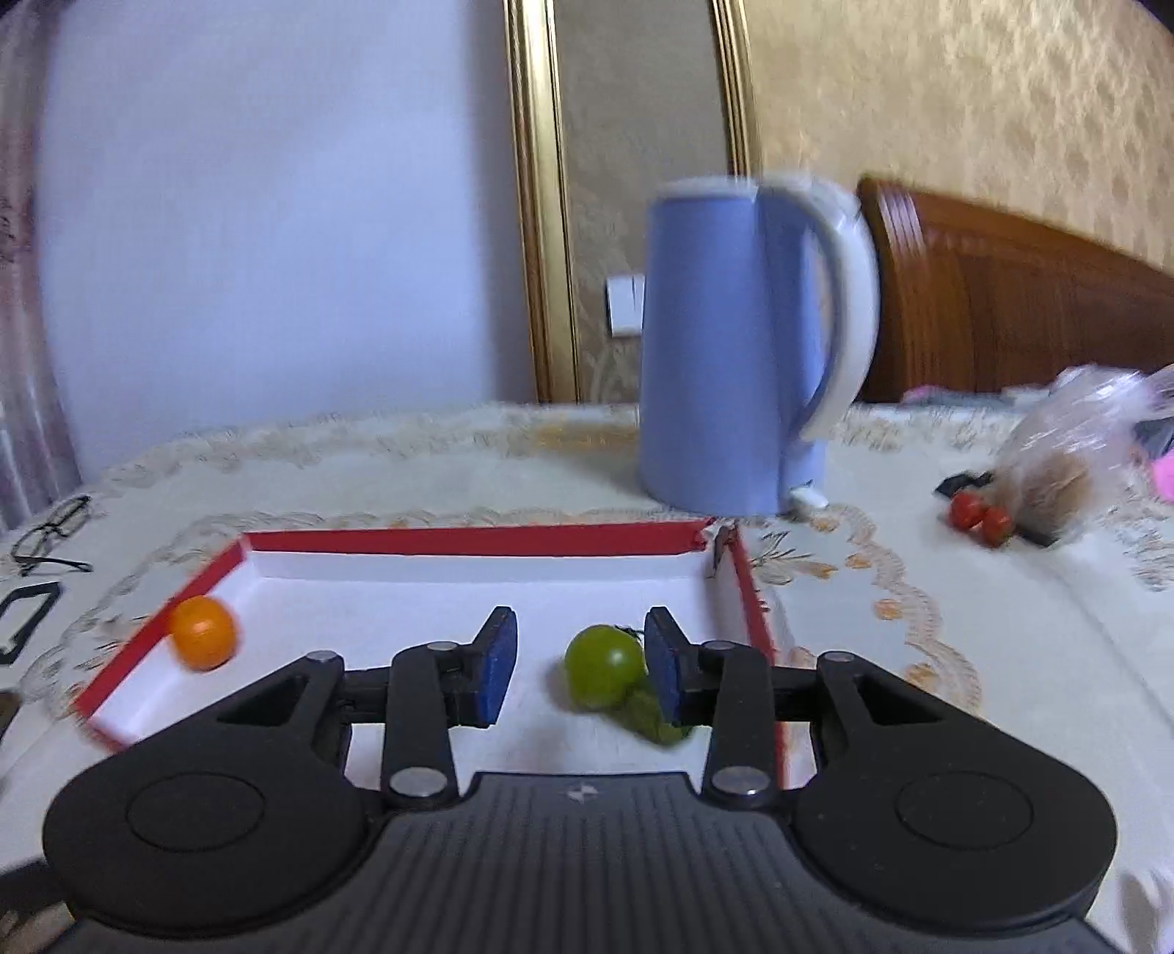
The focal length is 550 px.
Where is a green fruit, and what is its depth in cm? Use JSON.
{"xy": [601, 660], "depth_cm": 21.8}
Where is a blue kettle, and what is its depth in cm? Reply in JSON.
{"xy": [743, 392], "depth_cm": 35.0}
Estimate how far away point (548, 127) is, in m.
0.744
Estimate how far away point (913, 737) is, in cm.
5.8
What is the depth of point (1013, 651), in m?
0.211
